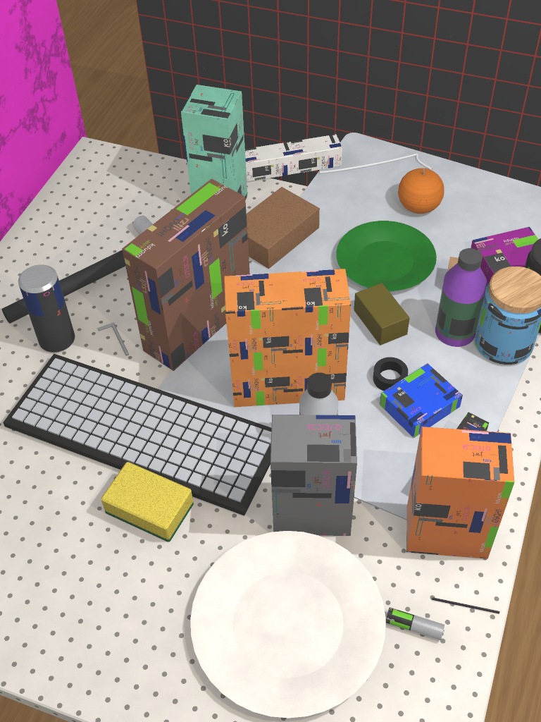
depth from camera for the plate at (386, 255)
Measure in metres. Roughly is fine. Answer in a sentence. Its depth is about 1.4m.
what depth is the box at (286, 333) at
Measure in metres. Roughly is fine. Answer in a sentence. It's about 1.1m away.
I need the depth offset of the surface at (527, 542) relative to the block at (381, 314), please. Measure in metres. Roughly is fine. Tell me briefly. 0.5m.
Measure the plate at (386, 255) to the surface at (425, 228), straight line. Measure in metres. Roughly is fine. Tell me briefly. Straight line: 0.1m.
What's the distance to the surface at (194, 708) from the camera position? Measure in metres. Roughly is fine. Tell me briefly. Around 1.0m.
Between the box at (286, 333) and the block at (381, 314), how far is it? Measure in metres. Roughly is fine. Tell me briefly. About 0.2m.
